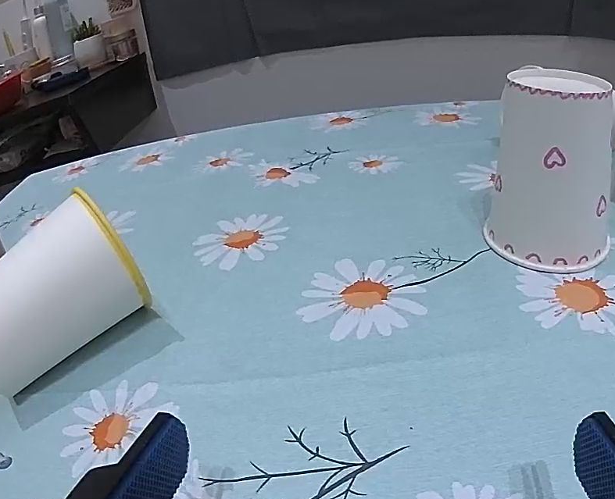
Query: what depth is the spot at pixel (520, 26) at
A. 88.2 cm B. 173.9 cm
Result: A.
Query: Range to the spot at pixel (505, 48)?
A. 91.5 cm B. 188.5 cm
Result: A.
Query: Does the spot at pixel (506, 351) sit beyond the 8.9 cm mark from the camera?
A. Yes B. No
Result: A.
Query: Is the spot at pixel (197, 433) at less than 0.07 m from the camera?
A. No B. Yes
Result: A.
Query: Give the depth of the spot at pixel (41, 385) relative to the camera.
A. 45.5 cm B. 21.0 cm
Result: B.
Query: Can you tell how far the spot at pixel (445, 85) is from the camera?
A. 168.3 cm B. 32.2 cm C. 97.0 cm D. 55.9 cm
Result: C.
